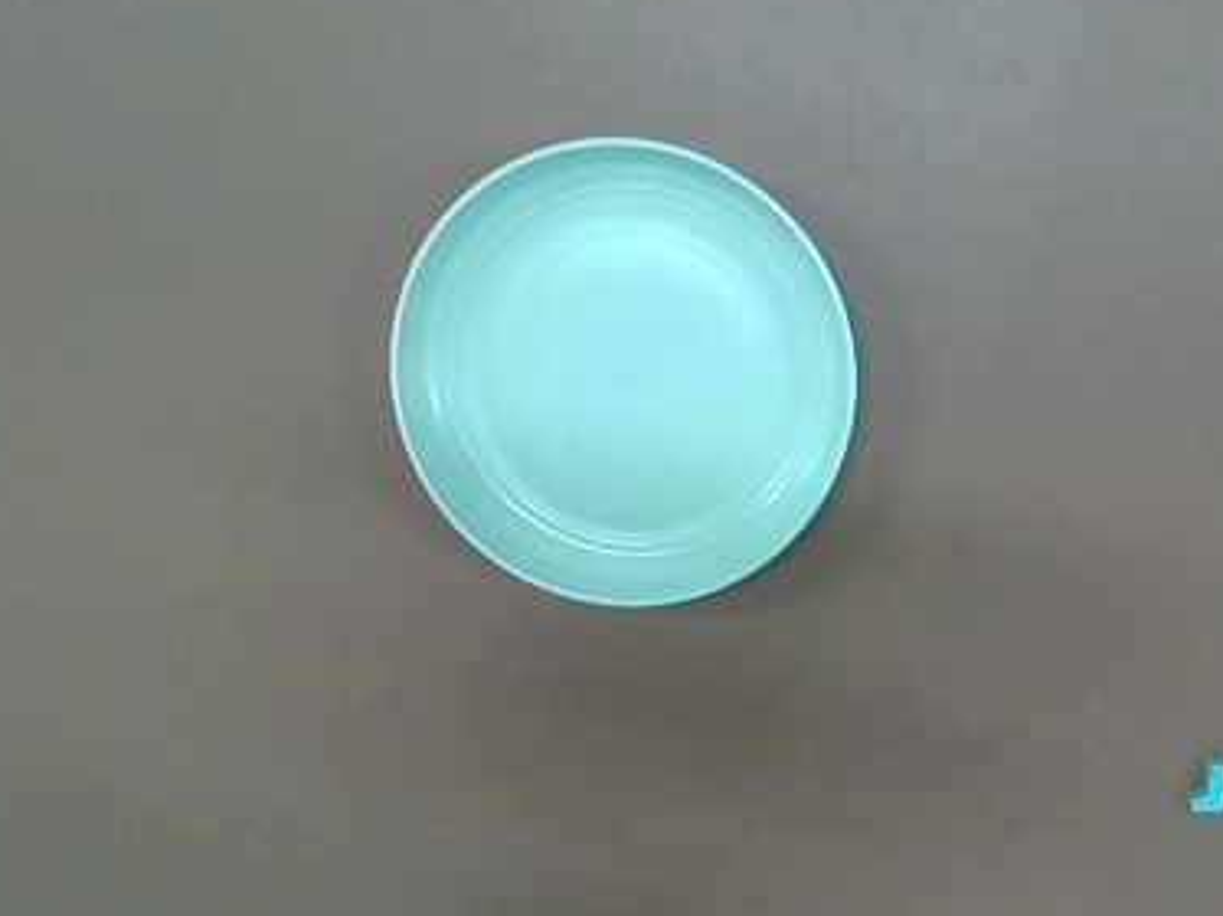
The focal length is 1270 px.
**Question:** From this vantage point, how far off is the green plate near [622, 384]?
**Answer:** 0.553m

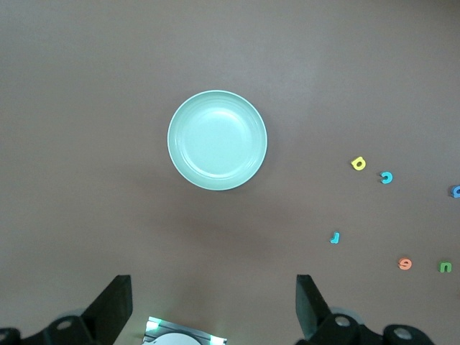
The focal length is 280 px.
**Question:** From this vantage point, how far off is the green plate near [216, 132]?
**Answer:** 0.567m

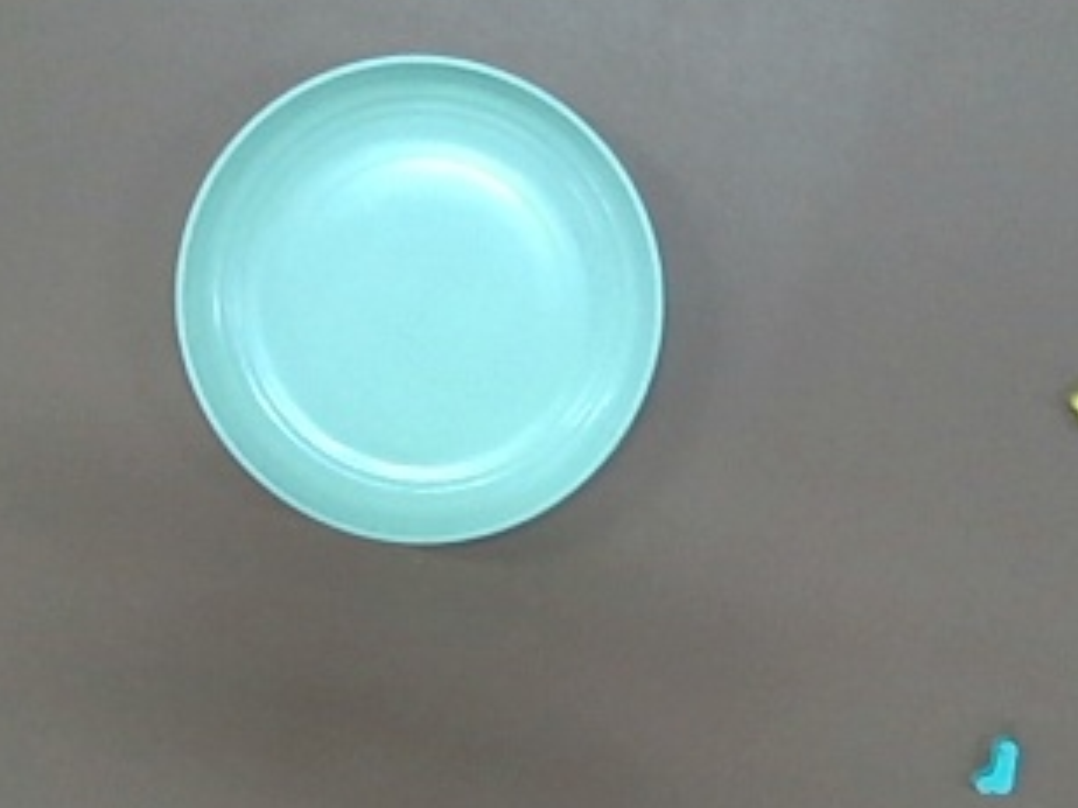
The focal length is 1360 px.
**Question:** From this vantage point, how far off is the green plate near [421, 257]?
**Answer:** 0.565m

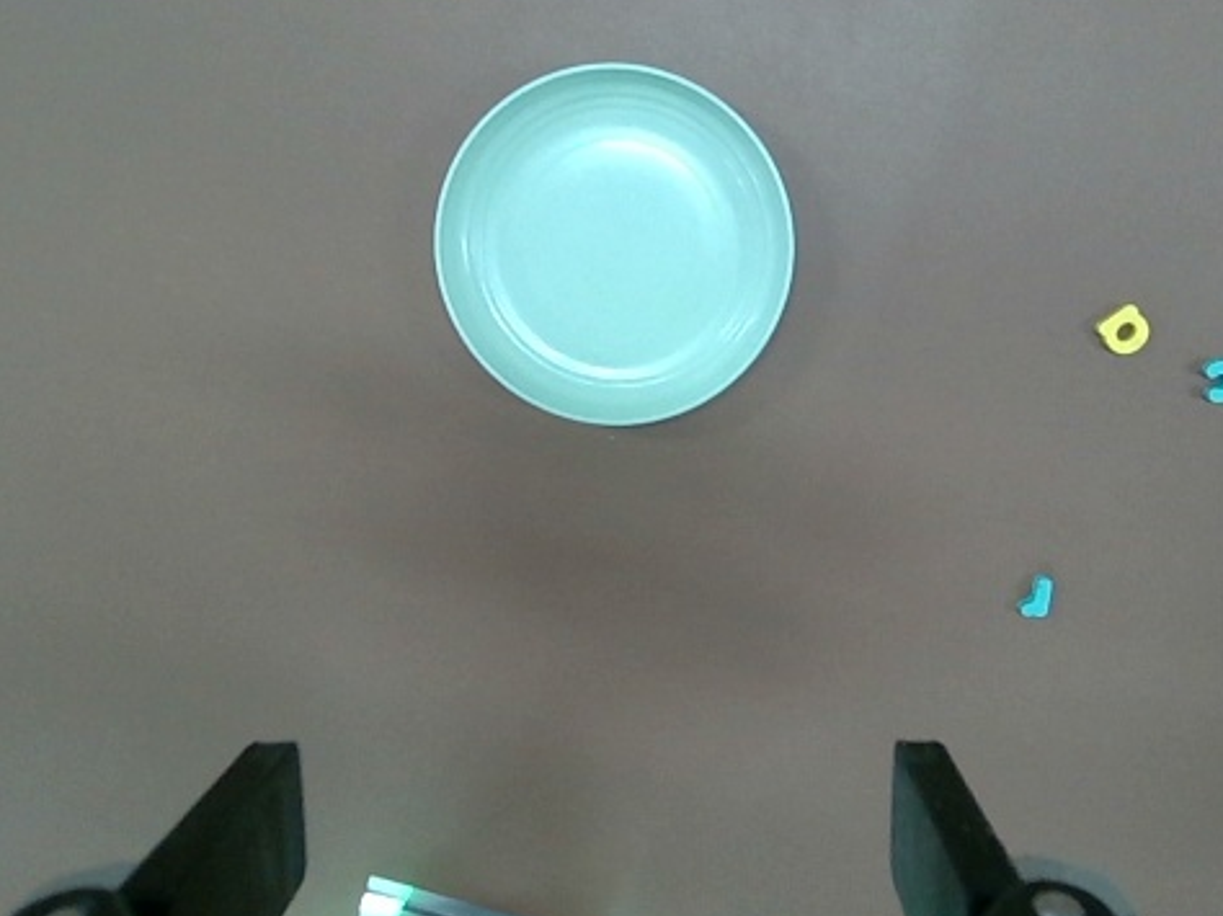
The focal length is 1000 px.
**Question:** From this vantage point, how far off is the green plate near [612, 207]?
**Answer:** 0.563m

